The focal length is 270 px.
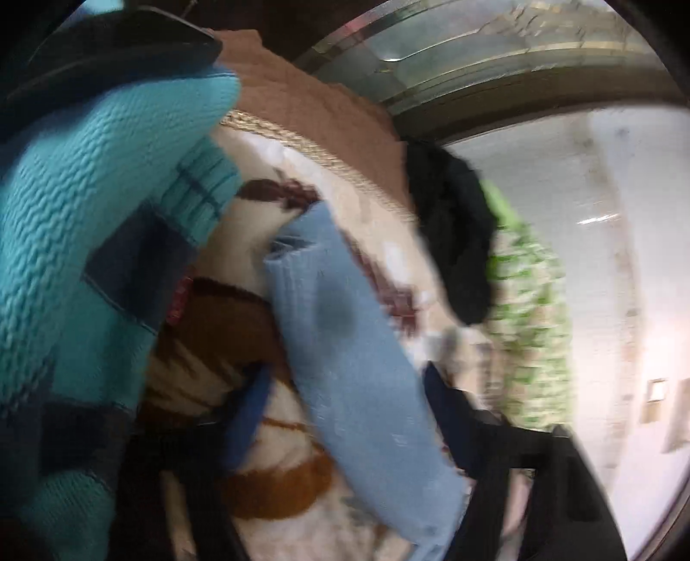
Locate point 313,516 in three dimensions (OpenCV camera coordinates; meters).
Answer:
(-0.021, 0.150, 0.133)

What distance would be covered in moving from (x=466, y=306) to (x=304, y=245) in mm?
317

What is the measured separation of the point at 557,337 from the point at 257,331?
57.3 centimetres

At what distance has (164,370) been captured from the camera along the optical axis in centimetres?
8.8

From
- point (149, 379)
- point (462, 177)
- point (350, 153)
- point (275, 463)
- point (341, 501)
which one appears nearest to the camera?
point (149, 379)

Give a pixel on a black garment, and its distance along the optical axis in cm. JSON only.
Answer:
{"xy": [453, 242], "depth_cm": 34.1}

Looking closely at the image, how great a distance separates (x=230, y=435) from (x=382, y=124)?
371 mm

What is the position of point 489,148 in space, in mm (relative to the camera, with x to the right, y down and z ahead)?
(566, -572, 802)

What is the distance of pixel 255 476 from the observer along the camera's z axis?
0.360 feet

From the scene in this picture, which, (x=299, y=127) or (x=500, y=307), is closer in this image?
(x=299, y=127)

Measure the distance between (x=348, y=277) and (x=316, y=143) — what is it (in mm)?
111

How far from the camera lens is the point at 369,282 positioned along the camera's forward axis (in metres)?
0.216

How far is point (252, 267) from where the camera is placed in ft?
0.426

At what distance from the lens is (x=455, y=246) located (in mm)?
343

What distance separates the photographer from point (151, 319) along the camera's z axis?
72 millimetres

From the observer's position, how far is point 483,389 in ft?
1.610

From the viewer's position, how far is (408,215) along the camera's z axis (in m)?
0.308

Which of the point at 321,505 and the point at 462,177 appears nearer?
the point at 321,505
